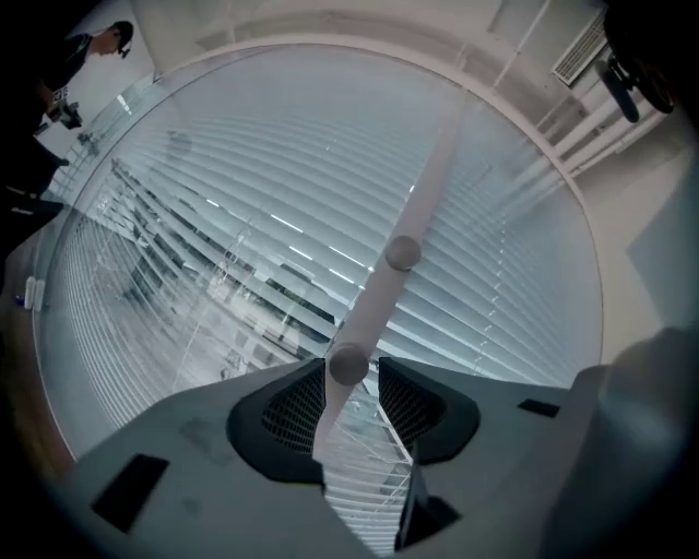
Is the spot at (335,125) or is the knob seen at (347,364) the farther one from the camera?
The spot at (335,125)

Which is nearer in depth, the spot at (430,289) or the spot at (462,211)?
The spot at (430,289)

Judging by depth only, is the spot at (299,393) nearer to the viewer than the spot at (362,245)?
Yes

i need the depth for the spot at (319,175)
Round it.
Roughly 23 centimetres

Please estimate how far the knob seen at (347,364) lies from the spot at (319,175). Round it.
Roughly 25 centimetres

I'd like to know the distance between the spot at (462,211) and the spot at (362,245). Round it.
Roughly 21 centimetres

